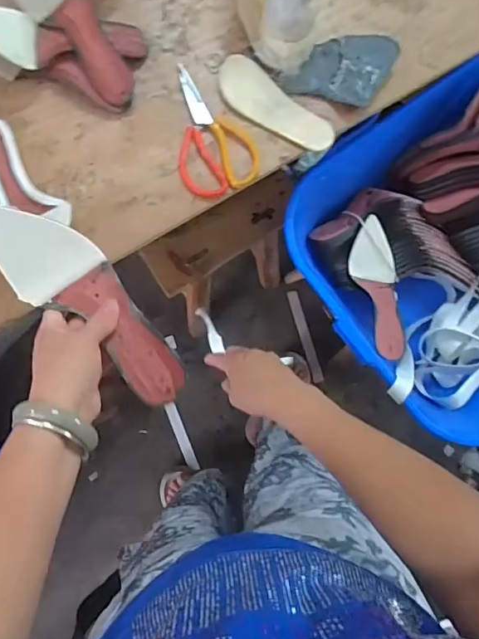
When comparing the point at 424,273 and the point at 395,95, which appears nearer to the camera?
the point at 395,95

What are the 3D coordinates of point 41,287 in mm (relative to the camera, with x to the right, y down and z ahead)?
(-189, -30, 453)

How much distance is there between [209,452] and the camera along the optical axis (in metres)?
1.349

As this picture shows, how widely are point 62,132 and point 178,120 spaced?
0.530 feet

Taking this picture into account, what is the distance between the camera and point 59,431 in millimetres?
375

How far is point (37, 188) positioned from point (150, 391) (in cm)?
36.2

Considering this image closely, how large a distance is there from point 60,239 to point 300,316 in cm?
100.0

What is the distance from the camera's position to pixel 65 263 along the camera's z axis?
0.459 metres

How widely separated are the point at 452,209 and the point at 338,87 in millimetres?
337

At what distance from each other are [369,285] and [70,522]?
3.235 feet

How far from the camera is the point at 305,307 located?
1383 millimetres

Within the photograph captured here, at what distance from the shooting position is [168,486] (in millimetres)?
1270

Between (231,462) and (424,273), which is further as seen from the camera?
(231,462)

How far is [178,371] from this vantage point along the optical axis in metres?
0.467

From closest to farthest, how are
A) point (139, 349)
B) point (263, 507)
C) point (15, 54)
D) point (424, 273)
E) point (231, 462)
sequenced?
point (139, 349)
point (15, 54)
point (263, 507)
point (424, 273)
point (231, 462)

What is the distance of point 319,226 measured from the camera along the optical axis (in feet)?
2.869

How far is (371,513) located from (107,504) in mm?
1064

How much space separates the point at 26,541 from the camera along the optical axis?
0.336 meters

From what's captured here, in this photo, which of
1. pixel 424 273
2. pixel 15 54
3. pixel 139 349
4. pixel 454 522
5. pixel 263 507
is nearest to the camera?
pixel 454 522

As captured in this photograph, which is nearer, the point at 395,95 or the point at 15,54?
the point at 15,54

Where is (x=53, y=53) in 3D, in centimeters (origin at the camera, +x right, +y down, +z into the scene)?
(-25.5, -36.4, 65.7)

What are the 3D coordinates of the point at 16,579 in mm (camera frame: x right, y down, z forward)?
(-153, 179, 326)

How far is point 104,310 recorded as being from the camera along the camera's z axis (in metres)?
0.452
